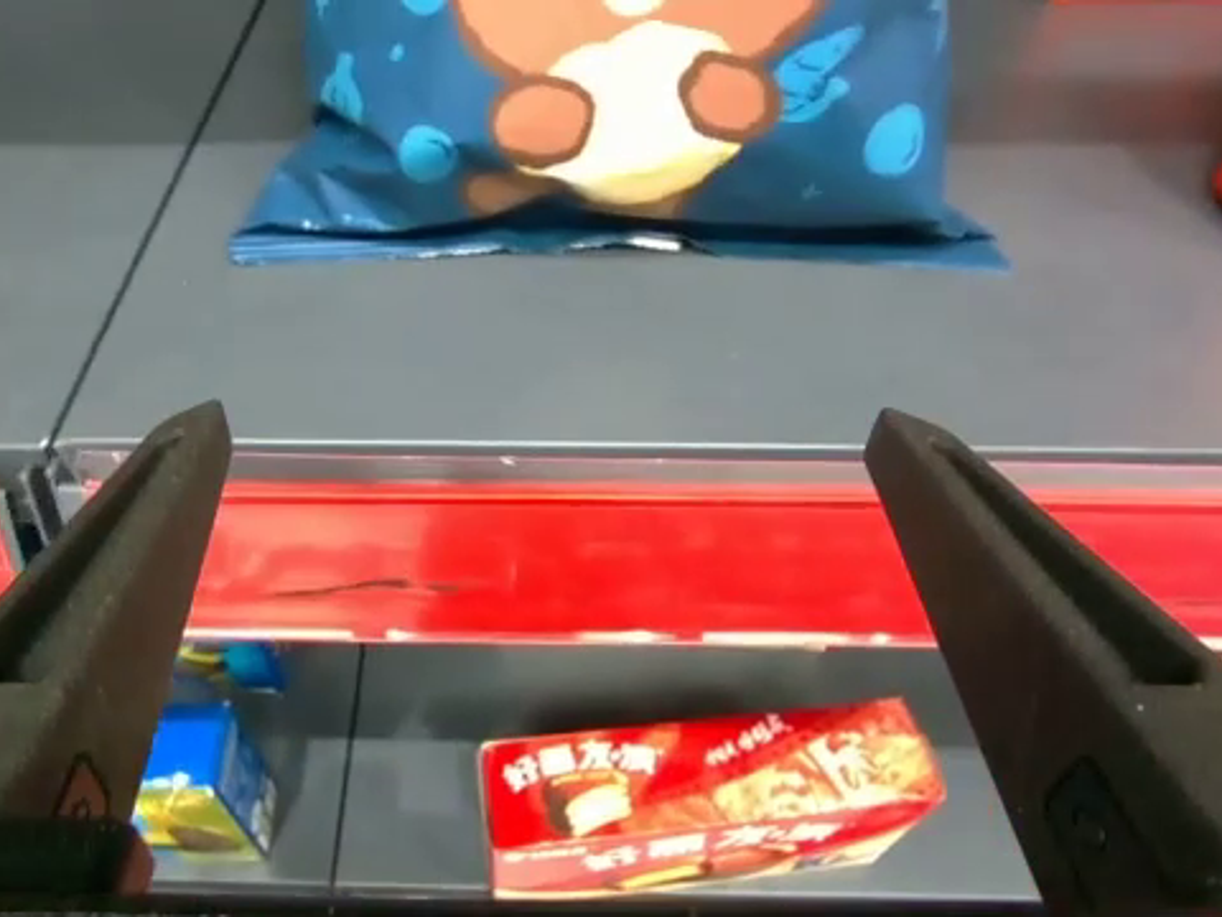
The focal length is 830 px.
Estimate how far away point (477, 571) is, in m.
0.200
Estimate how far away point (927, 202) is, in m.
0.219
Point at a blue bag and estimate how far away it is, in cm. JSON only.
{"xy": [540, 126], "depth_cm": 20.1}
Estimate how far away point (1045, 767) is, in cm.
8.2
